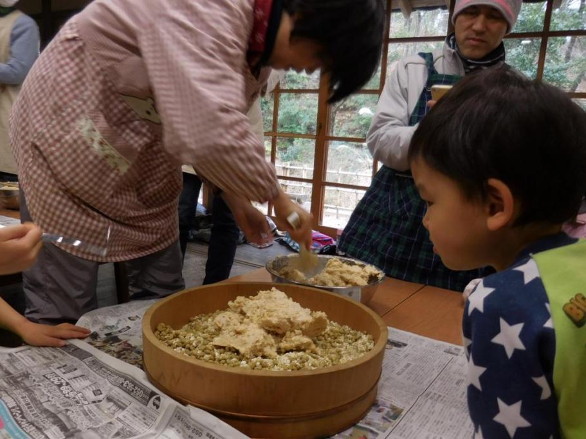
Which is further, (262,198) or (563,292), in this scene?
(262,198)

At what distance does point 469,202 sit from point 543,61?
124 inches

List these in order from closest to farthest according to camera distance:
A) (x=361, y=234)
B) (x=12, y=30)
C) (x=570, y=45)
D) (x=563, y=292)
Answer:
(x=563, y=292) → (x=361, y=234) → (x=12, y=30) → (x=570, y=45)

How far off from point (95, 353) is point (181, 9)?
599mm

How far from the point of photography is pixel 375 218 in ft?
4.91

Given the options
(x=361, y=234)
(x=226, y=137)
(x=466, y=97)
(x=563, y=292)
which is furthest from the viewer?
(x=361, y=234)

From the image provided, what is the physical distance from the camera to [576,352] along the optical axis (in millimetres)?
474

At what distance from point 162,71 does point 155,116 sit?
0.82ft

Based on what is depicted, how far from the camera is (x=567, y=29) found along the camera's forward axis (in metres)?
3.07

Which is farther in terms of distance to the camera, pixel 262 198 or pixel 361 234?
pixel 361 234

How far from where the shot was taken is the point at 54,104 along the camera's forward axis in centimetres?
95

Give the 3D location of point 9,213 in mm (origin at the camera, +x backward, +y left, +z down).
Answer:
(-2015, 1237, -25)

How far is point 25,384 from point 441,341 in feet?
2.56

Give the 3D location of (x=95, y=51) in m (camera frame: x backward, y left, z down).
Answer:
(-0.92, 0.39, -0.33)

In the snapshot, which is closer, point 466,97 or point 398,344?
point 466,97

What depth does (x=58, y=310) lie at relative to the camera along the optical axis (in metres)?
1.10

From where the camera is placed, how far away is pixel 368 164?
12.8ft

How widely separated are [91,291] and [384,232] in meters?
0.86

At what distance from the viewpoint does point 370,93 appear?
379cm

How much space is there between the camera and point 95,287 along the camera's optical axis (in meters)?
1.17

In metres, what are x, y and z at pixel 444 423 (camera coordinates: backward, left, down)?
(-0.71, -0.23, 0.31)

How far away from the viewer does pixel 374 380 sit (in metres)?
0.73

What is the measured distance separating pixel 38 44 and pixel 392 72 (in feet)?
5.25
